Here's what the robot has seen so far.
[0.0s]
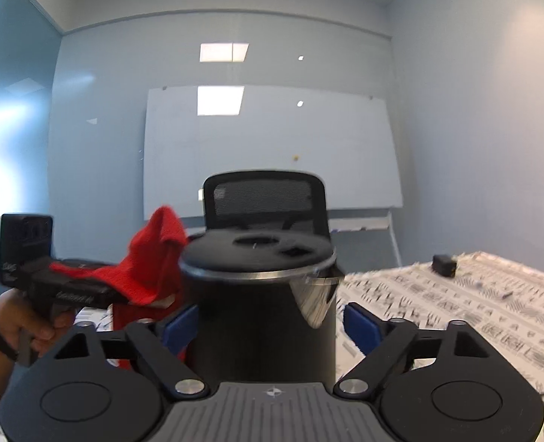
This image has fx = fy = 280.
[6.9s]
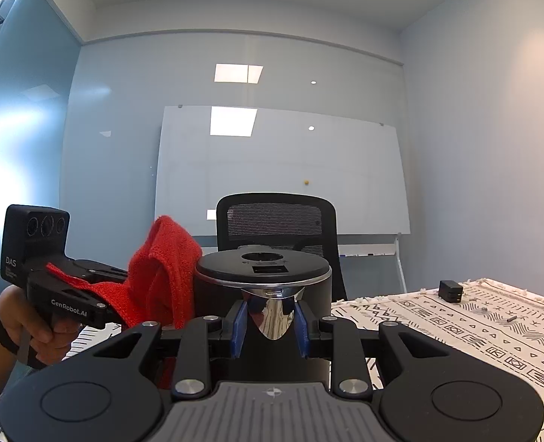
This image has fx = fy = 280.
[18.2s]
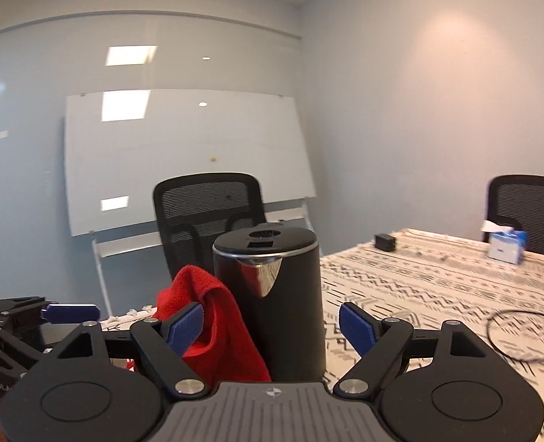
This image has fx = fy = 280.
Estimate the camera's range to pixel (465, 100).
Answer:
1.35 metres
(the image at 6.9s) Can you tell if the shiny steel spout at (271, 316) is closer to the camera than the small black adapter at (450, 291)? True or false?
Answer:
True
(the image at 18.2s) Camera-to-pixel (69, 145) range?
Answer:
1.35 metres
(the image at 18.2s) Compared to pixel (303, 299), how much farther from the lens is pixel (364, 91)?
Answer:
1.73 metres
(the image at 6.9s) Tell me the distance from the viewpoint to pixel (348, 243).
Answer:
1.94 metres
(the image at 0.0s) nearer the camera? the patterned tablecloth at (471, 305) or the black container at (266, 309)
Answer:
The black container
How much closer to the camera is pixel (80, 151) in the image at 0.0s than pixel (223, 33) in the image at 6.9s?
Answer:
0.29 metres
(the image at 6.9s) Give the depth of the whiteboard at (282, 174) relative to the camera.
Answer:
1.88 metres
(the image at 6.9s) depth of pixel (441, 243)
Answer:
1.84 metres
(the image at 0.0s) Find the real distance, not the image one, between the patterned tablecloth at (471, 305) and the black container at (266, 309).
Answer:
0.50 metres
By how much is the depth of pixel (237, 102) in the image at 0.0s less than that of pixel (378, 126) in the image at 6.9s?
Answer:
0.27 metres
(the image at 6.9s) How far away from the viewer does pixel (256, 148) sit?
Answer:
1.87 metres
